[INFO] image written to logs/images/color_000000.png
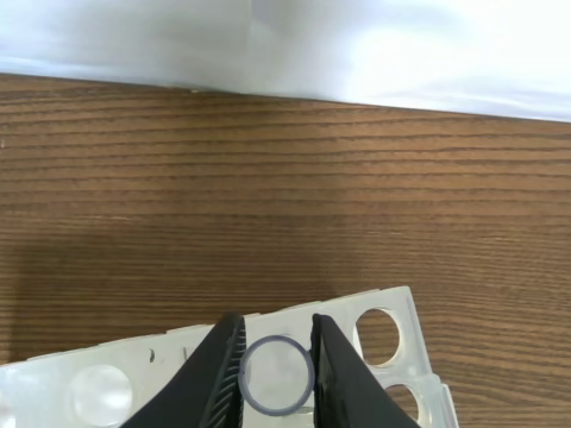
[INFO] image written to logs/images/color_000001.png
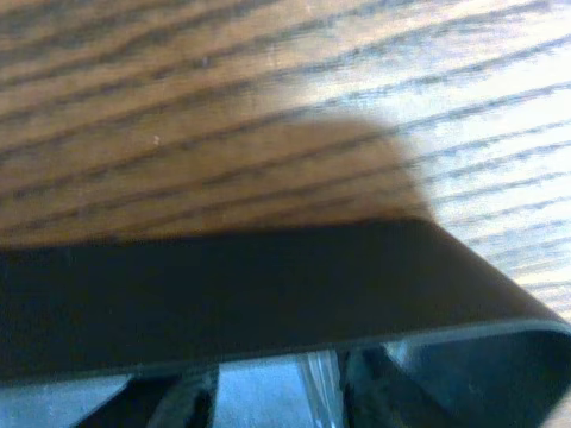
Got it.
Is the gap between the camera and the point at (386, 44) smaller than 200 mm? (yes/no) yes
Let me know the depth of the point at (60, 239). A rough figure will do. 92 mm
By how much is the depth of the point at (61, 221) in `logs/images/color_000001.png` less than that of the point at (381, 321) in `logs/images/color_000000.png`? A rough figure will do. 132 mm
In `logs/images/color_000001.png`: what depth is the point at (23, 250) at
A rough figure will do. 91 mm
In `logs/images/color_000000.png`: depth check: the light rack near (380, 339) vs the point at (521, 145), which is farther the point at (521, 145)
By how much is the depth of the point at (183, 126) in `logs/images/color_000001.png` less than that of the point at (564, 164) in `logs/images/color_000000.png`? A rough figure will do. 182 mm
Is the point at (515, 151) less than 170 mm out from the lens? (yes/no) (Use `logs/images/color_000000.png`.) no
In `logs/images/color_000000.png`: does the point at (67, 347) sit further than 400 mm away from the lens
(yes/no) no
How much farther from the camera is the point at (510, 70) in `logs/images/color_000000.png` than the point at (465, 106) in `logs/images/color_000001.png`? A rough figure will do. 134 mm
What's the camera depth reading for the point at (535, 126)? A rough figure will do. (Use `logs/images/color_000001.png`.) 97 mm
